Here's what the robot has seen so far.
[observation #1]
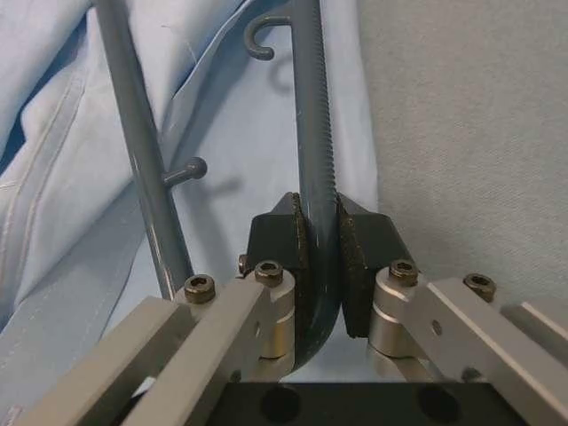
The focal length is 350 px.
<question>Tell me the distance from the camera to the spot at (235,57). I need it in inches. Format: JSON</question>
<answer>{"value_in": 7.2}</answer>
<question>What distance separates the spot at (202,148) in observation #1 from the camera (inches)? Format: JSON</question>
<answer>{"value_in": 7.1}</answer>
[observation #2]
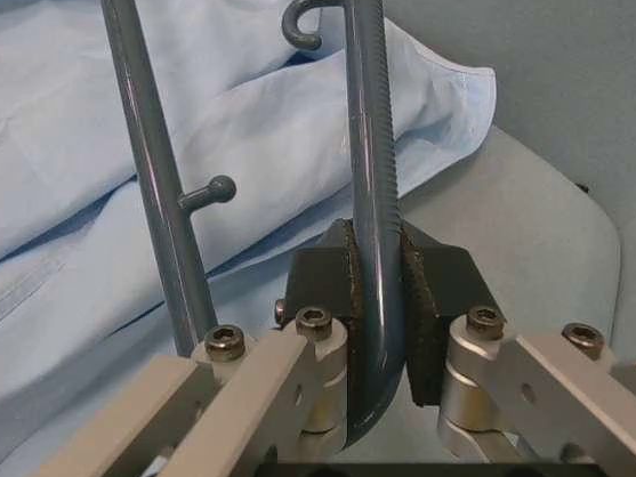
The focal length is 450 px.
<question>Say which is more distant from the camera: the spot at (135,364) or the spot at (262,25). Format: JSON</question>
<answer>{"value": "spot at (262,25)"}</answer>
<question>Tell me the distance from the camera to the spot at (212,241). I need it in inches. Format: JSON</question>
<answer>{"value_in": 7.4}</answer>
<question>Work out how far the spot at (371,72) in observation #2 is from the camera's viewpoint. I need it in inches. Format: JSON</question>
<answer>{"value_in": 7.3}</answer>
